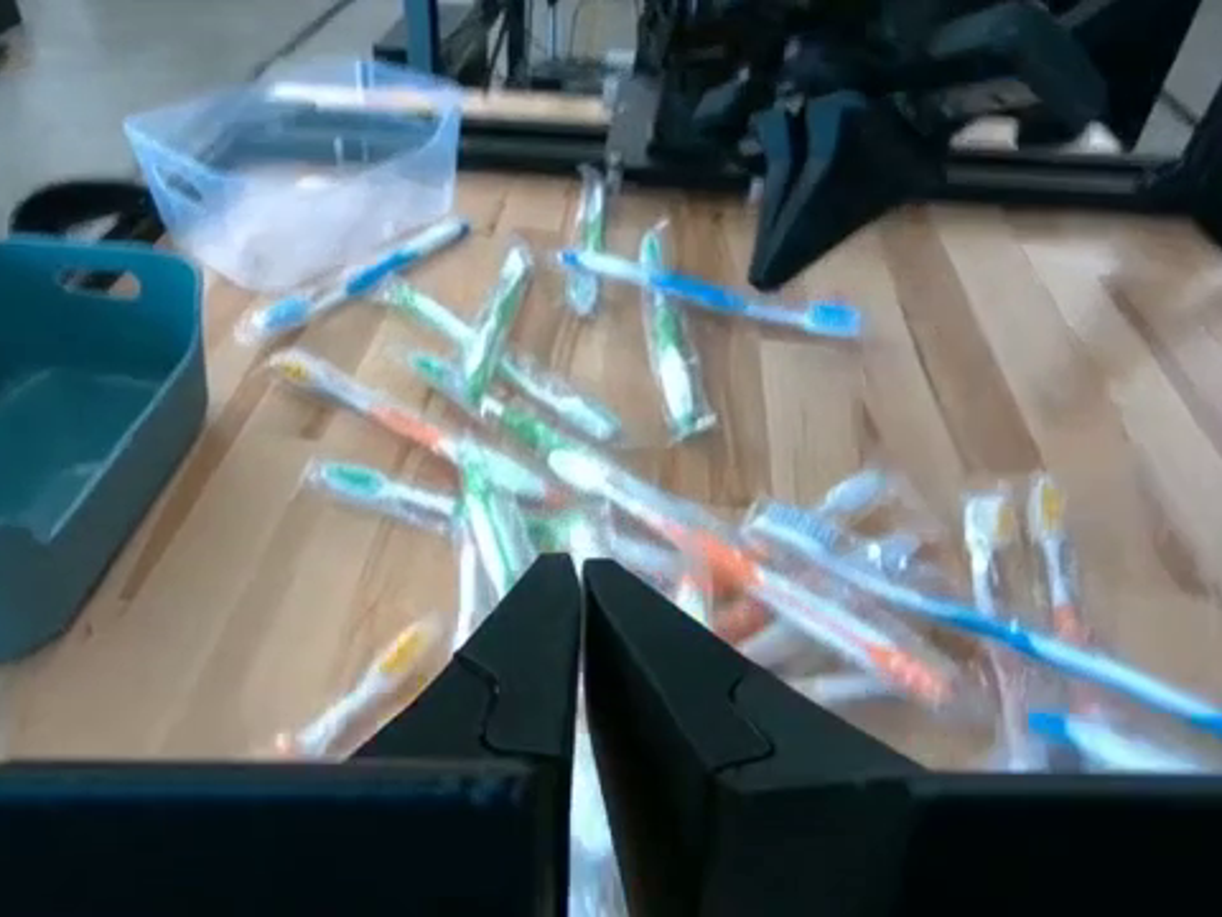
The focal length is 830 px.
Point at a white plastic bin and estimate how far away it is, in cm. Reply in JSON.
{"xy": [299, 164], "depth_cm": 67.0}
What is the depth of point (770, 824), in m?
0.049
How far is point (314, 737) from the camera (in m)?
0.293
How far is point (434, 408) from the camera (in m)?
0.436
